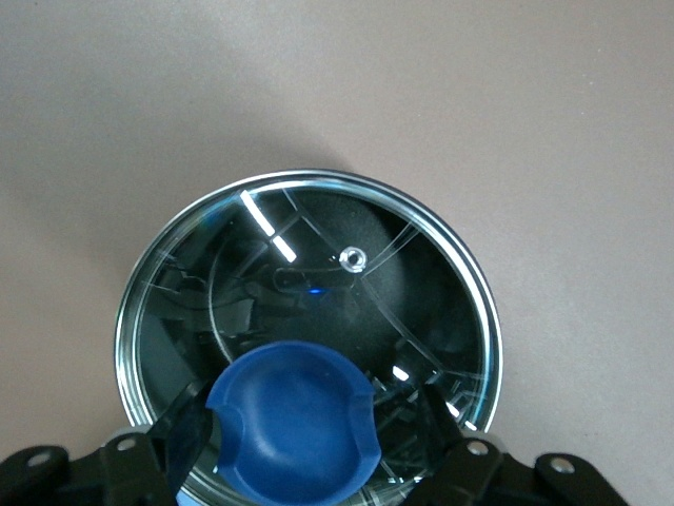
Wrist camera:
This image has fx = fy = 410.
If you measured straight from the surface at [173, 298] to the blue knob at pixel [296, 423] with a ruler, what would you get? Around 104 millimetres
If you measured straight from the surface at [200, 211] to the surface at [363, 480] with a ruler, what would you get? Around 118 millimetres
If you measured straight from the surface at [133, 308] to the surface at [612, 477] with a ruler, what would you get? Around 321 millimetres
